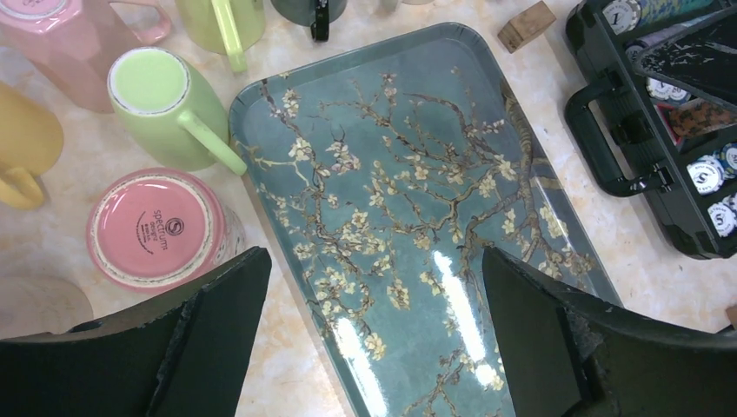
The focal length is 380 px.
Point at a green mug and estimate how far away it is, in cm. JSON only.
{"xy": [167, 106], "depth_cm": 27.6}
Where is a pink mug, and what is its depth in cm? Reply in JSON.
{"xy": [69, 34], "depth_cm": 27.5}
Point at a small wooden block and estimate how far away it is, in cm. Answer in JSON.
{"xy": [533, 21], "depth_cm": 44.6}
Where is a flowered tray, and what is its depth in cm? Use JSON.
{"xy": [402, 174], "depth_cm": 40.3}
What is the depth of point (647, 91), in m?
0.42
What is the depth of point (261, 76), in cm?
40.0
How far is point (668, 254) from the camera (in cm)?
45.5
